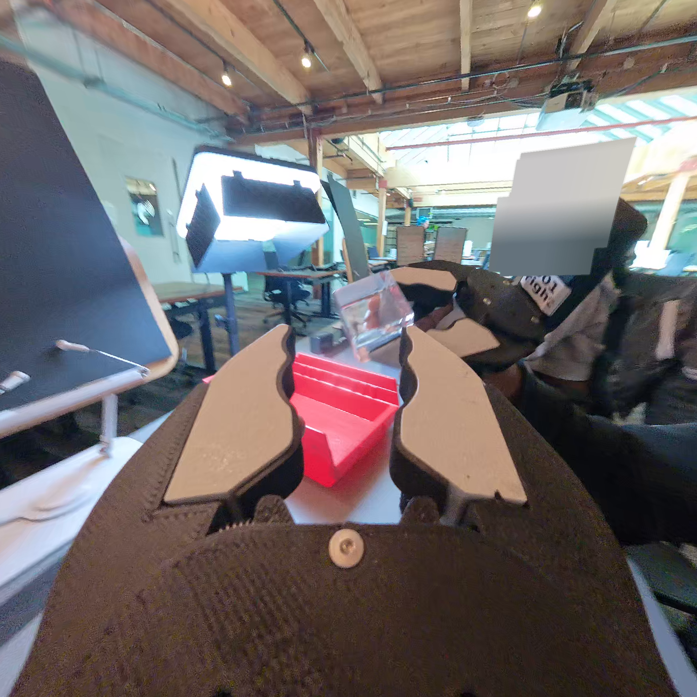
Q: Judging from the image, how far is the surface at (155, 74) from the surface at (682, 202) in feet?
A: 26.5 ft.
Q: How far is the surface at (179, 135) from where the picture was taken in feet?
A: 15.5 ft.
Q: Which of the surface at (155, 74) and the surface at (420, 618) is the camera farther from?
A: The surface at (155, 74).
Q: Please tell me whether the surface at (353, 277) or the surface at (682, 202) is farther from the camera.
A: The surface at (682, 202).
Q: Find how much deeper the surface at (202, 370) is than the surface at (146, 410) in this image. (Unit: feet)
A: 2.0 ft.
